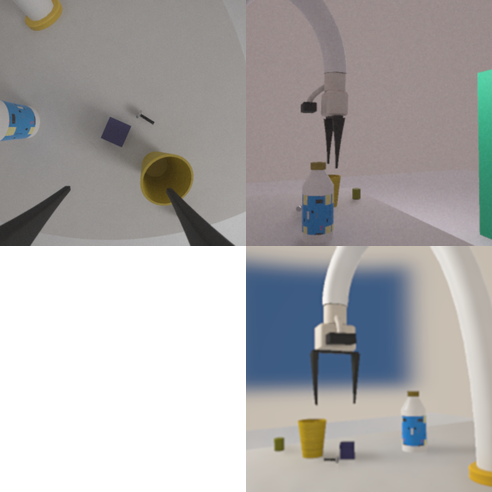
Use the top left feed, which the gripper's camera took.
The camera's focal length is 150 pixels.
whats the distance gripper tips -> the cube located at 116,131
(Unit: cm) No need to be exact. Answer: 10 cm in a straight line.
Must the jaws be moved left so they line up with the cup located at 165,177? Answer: No.
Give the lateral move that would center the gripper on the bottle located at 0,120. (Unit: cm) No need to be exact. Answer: Just about 15 cm to the left.
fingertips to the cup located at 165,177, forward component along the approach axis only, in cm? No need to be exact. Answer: Roughly 10 cm ahead of the tips.
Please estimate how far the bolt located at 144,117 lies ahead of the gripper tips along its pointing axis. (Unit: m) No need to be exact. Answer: 0.11 m forward.
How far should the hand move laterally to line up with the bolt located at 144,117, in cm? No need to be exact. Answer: Looks like 4 cm to the right.
